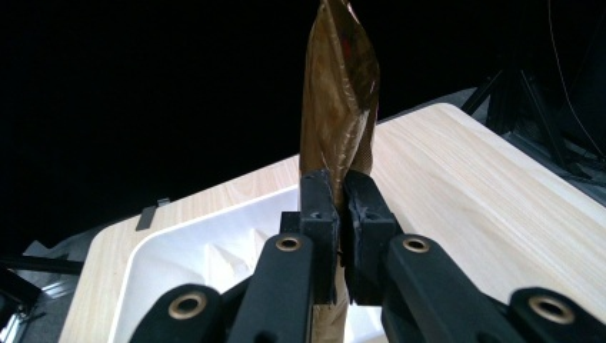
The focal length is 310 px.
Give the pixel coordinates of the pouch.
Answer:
[339, 107]

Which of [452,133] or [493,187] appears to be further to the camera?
[452,133]

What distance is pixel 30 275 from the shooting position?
1340 mm

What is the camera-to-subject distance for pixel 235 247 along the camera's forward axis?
1.116ft

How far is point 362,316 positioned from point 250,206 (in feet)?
0.49

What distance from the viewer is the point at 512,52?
40.34 inches

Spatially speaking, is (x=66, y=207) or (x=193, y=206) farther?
(x=66, y=207)

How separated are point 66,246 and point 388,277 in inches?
62.65

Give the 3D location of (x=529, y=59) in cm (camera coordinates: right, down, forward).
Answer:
(77.8, -38.4, 105.6)

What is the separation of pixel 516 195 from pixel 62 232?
145.5cm

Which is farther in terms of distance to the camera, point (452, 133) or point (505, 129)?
point (505, 129)

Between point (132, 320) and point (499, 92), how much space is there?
1.30 metres

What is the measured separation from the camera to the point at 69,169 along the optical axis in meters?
1.00

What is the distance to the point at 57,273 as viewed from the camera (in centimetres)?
130.8

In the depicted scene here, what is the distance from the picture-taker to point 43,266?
3.935 ft

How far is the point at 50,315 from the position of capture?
3.911 ft

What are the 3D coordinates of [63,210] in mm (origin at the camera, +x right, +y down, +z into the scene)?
(-863, 143, 1113)

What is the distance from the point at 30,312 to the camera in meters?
1.22
